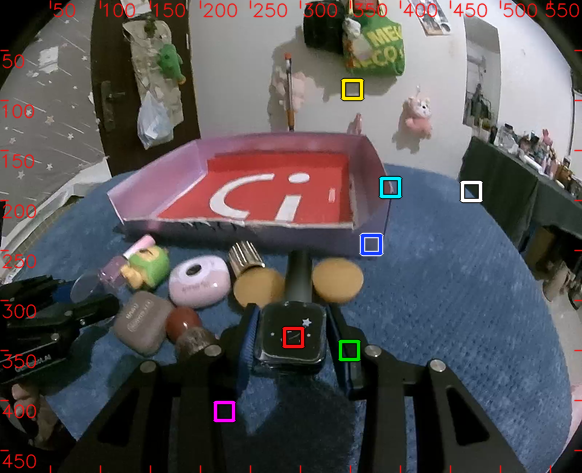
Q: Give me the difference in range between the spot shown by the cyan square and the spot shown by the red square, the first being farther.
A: 0.057 meters.
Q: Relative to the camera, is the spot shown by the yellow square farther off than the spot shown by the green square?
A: Yes.
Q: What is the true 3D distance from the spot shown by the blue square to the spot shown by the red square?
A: 0.117 meters.
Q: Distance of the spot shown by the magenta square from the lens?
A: 0.102 meters.
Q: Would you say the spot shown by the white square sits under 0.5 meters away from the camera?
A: No.
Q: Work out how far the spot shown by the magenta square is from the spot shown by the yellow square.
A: 1.406 meters.
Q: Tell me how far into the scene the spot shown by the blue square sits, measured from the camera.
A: 0.181 meters.
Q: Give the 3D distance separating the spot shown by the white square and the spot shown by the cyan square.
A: 1.384 meters.
